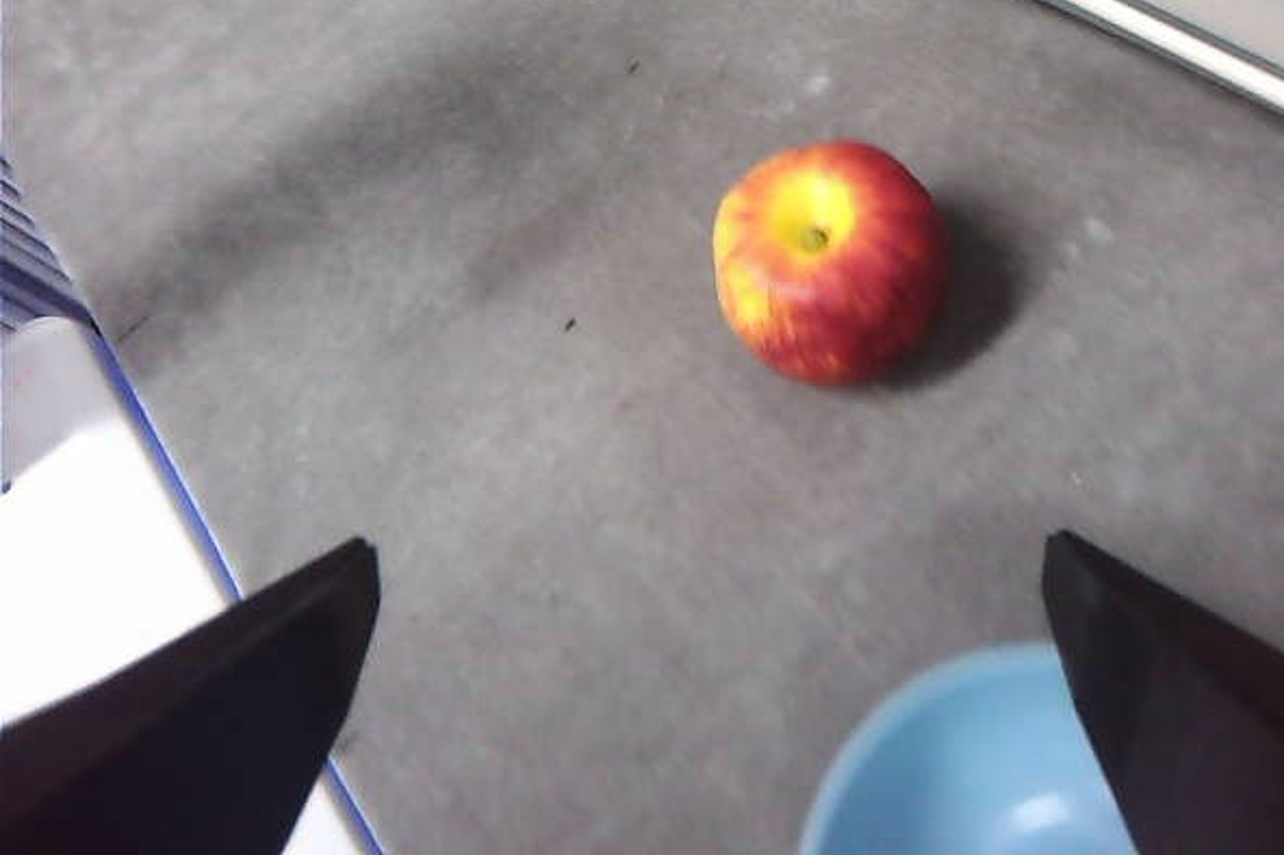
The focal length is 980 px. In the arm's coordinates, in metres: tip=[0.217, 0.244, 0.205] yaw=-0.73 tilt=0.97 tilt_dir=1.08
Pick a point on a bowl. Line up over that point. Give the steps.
Bowl: pixel (977, 762)
Where the gripper would land: (891, 739)
Error right in the picture ≈ 0.016 m
Error up in the picture ≈ -0.002 m
Picture right, in the arm's axes = (cos(yaw), sin(yaw)) = (cos(-0.73), sin(-0.73)) = (0.745, -0.667)
Picture up, in the arm's axes = (-sin(yaw), cos(yaw)) = (0.667, 0.745)
Move = error right × picture right + error up × picture up = 0.016 × (0.745, -0.667) + (-0.002) × (0.667, 0.745) = (0.011, -0.012) m
New position = tip + move = (0.217, 0.244) + (0.011, -0.012) = (0.228, 0.232) m
Length of the move = √(0.011² + (-0.012)²) = 0.016 m
Already lined up (within 0.02 m)? 0.016 < 0.02, so yes
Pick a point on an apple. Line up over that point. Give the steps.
Apple: pixel (827, 235)
Where the gripper would land: (891, 739)
Error right in the picture ≈ -0.004 m
Error up in the picture ≈ 0.135 m
Picture right, in the arm's axes = (cos(yaw), sin(yaw)) = (cos(-0.73), sin(-0.73)) = (0.745, -0.667)
Picture up, in the arm's axes = (-sin(yaw), cos(yaw)) = (0.667, 0.745)
Move = error right × picture right + error up × picture up = -0.004 × (0.745, -0.667) + 0.135 × (0.667, 0.745) = (0.087, 0.103) m
New position = tip + move = (0.217, 0.244) + (0.087, 0.103) = (0.304, 0.347) m
Length of the move = √(0.087² + 0.103²) = 0.135 m
Already lined up (within 0.02 m)? 0.135 ≥ 0.02, so no
